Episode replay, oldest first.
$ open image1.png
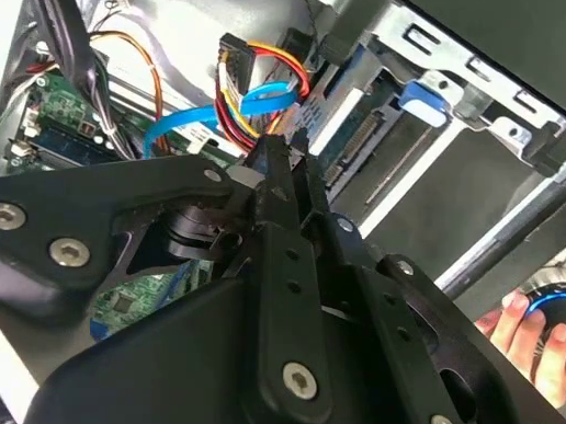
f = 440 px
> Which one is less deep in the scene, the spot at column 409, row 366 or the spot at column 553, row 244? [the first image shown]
In the comparison between the spot at column 409, row 366 and the spot at column 553, row 244, the closer to the camera is the spot at column 409, row 366.
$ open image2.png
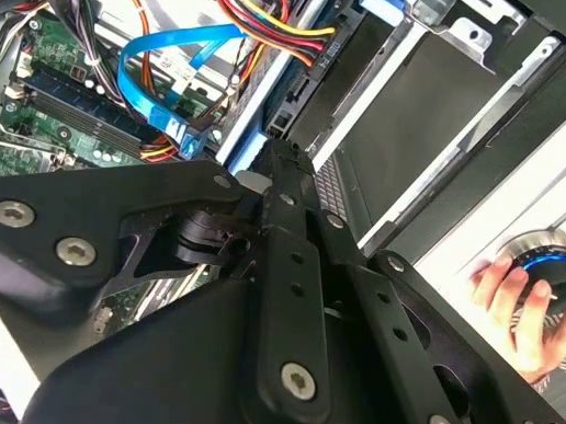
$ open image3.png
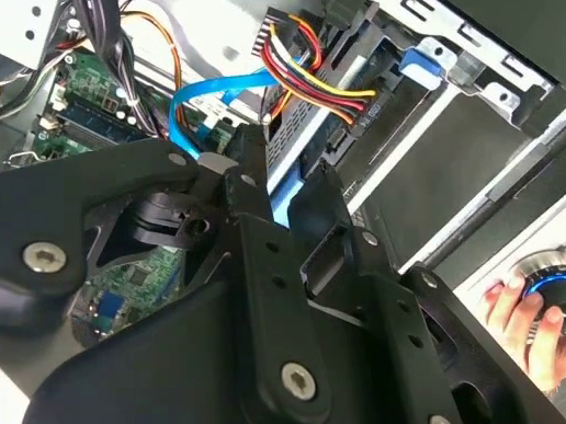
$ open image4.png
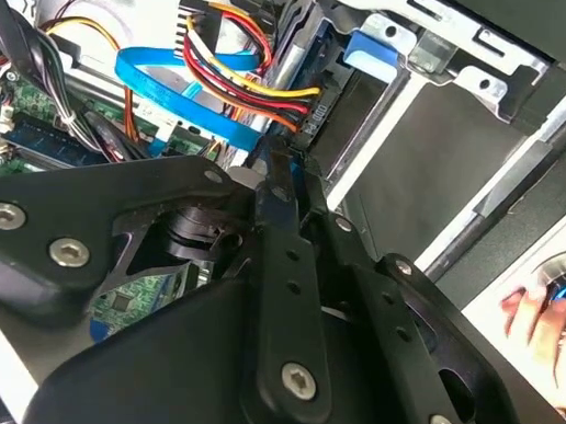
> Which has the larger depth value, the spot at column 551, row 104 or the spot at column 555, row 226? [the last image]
Checking the spot at column 551, row 104 against the spot at column 555, row 226, the farther from the camera turns out to be the spot at column 555, row 226.
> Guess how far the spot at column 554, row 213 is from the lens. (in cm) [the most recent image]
The estimated depth of the spot at column 554, row 213 from the camera is 15.0 centimetres.
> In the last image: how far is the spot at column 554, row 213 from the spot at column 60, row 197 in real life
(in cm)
Going straight from the spot at column 60, row 197 to the spot at column 554, row 213 covers 15.0 centimetres.
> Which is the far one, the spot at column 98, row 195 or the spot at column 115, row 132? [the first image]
Seen from the camera, of the spot at column 98, row 195 and the spot at column 115, row 132 the further one is the spot at column 115, row 132.
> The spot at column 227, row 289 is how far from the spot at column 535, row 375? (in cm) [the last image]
The estimated distance from the spot at column 227, row 289 to the spot at column 535, row 375 is 38.6 centimetres.
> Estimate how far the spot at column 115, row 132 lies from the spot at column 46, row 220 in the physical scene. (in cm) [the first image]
The spot at column 46, row 220 and the spot at column 115, row 132 sit about 18.4 centimetres from each other.
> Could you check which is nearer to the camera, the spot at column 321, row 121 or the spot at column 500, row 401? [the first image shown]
Between the spot at column 321, row 121 and the spot at column 500, row 401, the lens is nearest to the spot at column 500, row 401.
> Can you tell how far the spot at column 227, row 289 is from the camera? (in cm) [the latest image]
The range from the camera to the spot at column 227, row 289 is 8.3 centimetres.
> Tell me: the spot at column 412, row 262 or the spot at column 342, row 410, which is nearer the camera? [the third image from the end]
Of the two, the spot at column 412, row 262 and the spot at column 342, row 410, the one nearest the camera is the spot at column 342, row 410.
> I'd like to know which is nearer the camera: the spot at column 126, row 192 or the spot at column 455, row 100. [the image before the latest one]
Checking the spot at column 126, row 192 against the spot at column 455, row 100, the one with less depth is the spot at column 126, row 192.
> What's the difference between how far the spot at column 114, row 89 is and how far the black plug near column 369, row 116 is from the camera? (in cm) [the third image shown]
Taking the black plug near column 369, row 116 as the reference, the spot at column 114, row 89 is farther away by 13.6 centimetres.
